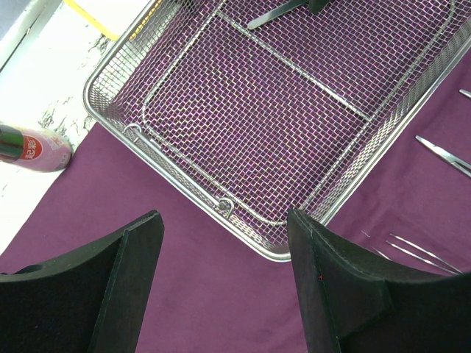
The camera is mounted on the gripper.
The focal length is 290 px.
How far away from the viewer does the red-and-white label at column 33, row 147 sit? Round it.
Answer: About 28 cm.
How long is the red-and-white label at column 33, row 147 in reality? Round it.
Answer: About 2 cm.
